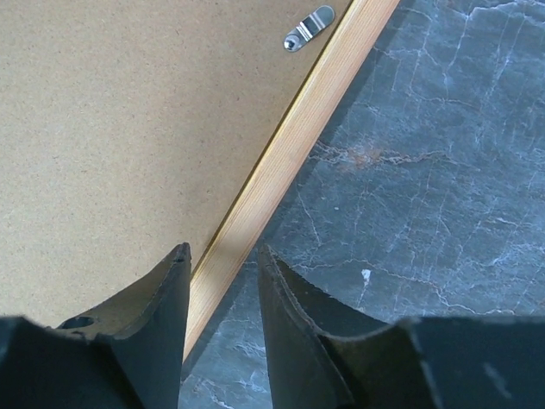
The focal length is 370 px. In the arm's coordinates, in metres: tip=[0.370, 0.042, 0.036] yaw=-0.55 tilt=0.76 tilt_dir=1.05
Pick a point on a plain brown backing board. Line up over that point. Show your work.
Plain brown backing board: at (72, 118)
Where the gripper would land: (225, 240)
Error right in the image ≈ -0.070 m
Error up in the image ≈ 0.055 m
Image right, in the arm's axes = (cos(yaw), sin(yaw)) = (cos(-0.55), sin(-0.55)) = (0.853, -0.523)
Image up, in the arm's axes = (-sin(yaw), cos(yaw)) = (0.523, 0.853)
Move = error right · image right + error up · image up = -0.070 · (0.853, -0.523) + 0.055 · (0.523, 0.853) = (-0.031, 0.084) m
Target = tip + move = (0.370, 0.042) + (-0.031, 0.084) = (0.339, 0.126) m
Distance to move = √((-0.031)² + 0.084²) = 0.090 m
Lined up before moving (within 0.02 m)? 0.090 ≥ 0.02, so no
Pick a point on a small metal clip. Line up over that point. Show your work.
Small metal clip: at (318, 21)
Where the gripper would land: (225, 240)
Error right in the image ≈ 0.040 m
Error up in the image ≈ 0.096 m
Image right, in the arm's axes = (cos(yaw), sin(yaw)) = (cos(-0.55), sin(-0.55)) = (0.853, -0.523)
Image up, in the arm's axes = (-sin(yaw), cos(yaw)) = (0.523, 0.853)
Move = error right · image right + error up · image up = 0.040 · (0.853, -0.523) + 0.096 · (0.523, 0.853) = (0.084, 0.061) m
Target = tip + move = (0.370, 0.042) + (0.084, 0.061) = (0.454, 0.103) m
Distance to move = √(0.084² + 0.061²) = 0.104 m
Lined up before moving (within 0.02 m)? 0.104 ≥ 0.02, so no
